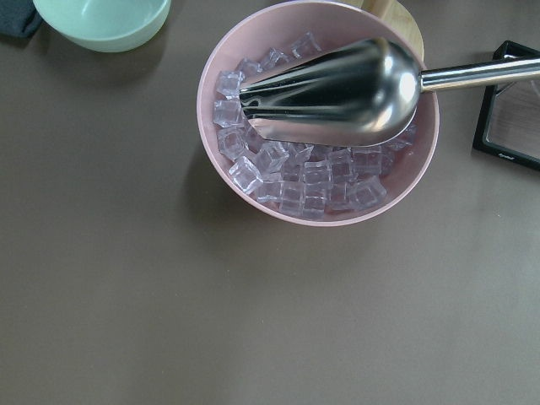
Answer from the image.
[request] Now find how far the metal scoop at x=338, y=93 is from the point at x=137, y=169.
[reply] 21.3 cm.
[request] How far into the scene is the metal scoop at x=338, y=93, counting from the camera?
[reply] 31.2 cm.
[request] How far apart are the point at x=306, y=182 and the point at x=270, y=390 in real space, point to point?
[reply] 19.2 cm.
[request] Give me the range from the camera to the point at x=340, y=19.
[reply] 34.9 cm.
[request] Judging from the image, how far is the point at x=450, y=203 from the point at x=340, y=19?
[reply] 21.4 cm.
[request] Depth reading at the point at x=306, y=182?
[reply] 34.6 cm.
